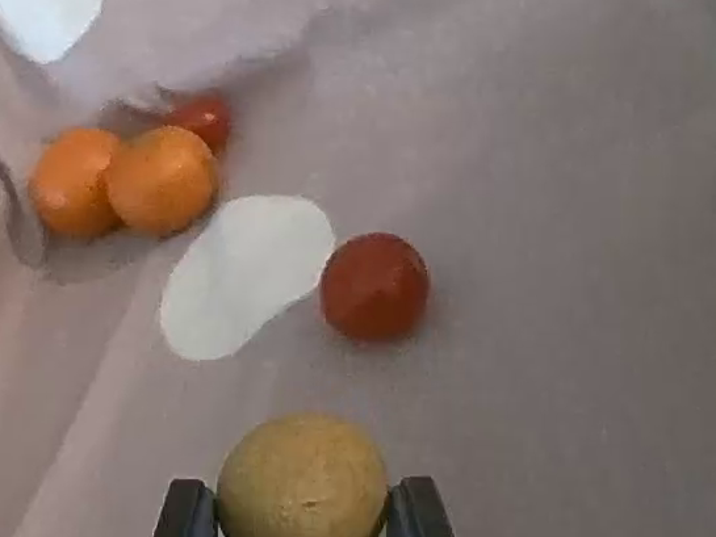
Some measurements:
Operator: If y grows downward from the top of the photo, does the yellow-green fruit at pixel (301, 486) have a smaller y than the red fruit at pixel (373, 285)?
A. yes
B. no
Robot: B.
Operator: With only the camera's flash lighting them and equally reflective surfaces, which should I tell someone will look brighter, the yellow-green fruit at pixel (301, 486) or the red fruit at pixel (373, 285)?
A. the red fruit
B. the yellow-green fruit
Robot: B.
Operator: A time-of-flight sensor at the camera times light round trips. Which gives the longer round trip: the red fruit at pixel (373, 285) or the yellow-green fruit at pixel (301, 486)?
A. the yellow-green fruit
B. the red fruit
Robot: B.
